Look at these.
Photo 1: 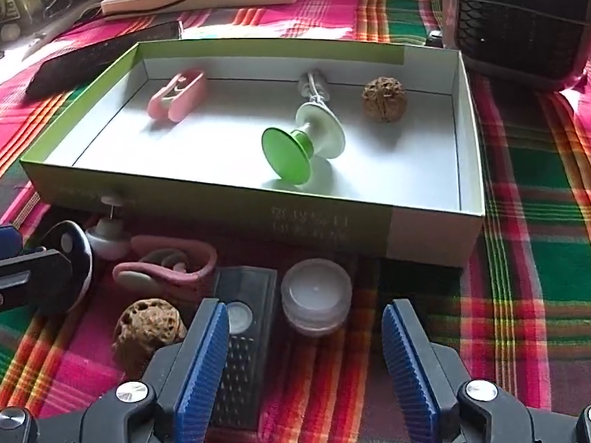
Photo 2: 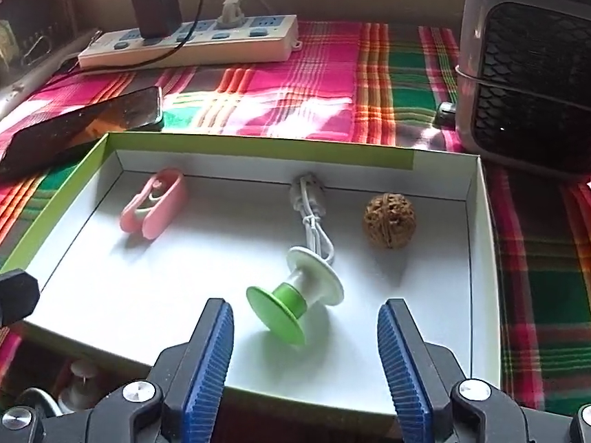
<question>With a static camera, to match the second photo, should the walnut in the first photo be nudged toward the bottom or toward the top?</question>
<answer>Toward the bottom.</answer>
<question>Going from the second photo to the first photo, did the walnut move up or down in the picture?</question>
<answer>Up.</answer>
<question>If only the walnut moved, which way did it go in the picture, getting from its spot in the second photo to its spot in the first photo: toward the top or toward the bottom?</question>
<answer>Toward the top.</answer>
